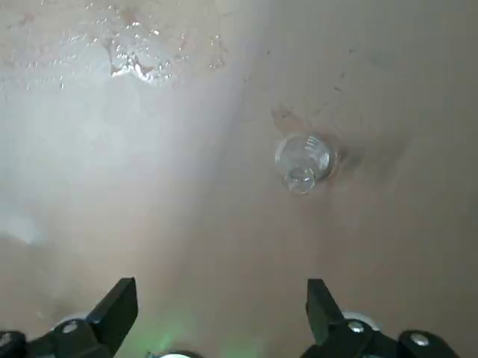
Only counting the approach direction, the flask located at [305, 160] is forward of the fingertip plane by 0.333 m.
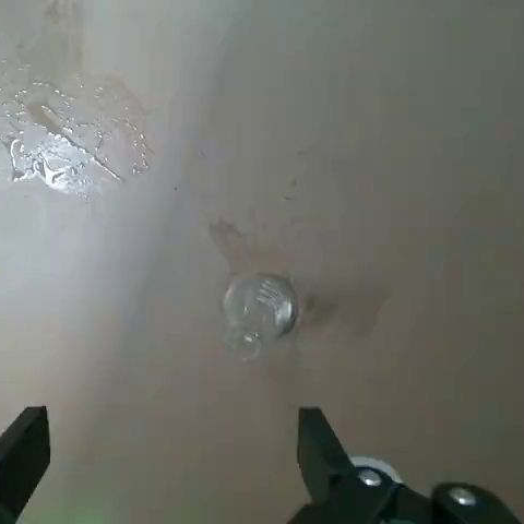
Only counting the approach direction, the flask is forward of the fingertip plane by 0.391 m.
